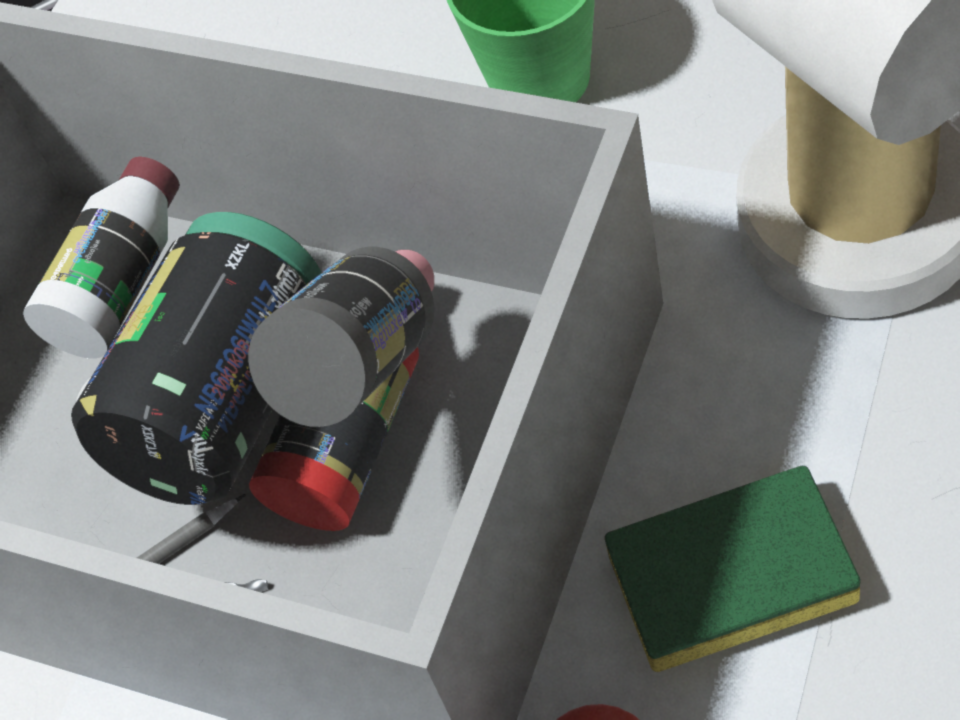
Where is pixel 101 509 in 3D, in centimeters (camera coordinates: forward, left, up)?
(101.1, 21.2, -8.4)

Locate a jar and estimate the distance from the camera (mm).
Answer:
(191, 362), 892 mm

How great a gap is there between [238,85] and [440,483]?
240mm

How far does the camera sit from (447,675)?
0.780 meters

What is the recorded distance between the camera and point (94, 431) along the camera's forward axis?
2.969 feet

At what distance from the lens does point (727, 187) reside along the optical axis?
1063 millimetres

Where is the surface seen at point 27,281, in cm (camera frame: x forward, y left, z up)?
(110.5, 27.7, 4.8)

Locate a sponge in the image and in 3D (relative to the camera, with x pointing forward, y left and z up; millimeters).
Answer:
[732,568], at (909, -127, -105)

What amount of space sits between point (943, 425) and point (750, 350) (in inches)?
4.43

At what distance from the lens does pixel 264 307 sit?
3.027 ft

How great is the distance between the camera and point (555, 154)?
916 millimetres

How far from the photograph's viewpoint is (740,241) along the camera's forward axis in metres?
1.041

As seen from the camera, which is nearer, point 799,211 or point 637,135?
point 637,135

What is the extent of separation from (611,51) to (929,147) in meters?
0.260

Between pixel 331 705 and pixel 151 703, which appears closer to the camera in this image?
pixel 331 705

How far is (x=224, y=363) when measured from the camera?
900 mm

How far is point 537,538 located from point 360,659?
0.450ft

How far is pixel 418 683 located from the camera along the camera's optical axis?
770 mm

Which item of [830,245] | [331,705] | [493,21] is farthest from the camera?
[493,21]
